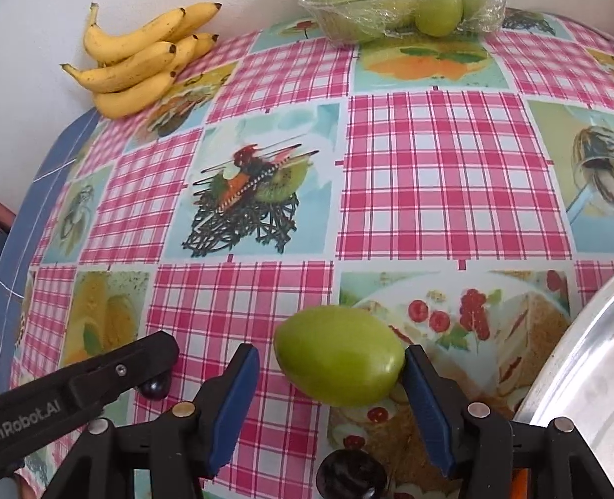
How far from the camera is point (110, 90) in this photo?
31.5 centimetres

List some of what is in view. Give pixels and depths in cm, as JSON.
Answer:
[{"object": "green plum", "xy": [339, 355], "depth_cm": 9.8}]

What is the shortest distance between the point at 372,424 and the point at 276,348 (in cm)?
5.4

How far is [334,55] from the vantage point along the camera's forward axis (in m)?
0.238

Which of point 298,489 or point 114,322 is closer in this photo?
point 298,489

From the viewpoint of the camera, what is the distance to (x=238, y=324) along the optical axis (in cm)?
15.6

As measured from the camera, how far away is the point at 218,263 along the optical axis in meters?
0.177

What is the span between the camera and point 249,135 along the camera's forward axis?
217 mm

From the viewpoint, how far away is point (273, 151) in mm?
201

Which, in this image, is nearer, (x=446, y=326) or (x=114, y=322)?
(x=446, y=326)

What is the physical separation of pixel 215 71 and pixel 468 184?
0.306m

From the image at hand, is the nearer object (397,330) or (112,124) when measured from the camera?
(397,330)

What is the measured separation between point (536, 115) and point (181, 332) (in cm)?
26.6

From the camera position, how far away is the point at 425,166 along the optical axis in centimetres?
15.8

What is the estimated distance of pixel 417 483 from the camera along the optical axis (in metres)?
0.096

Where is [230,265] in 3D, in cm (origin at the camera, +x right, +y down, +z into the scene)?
(-4.4, 0.9, 17.3)

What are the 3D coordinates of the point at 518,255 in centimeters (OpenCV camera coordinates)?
(10.1, 0.2, 12.2)

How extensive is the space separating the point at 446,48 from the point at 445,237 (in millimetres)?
184
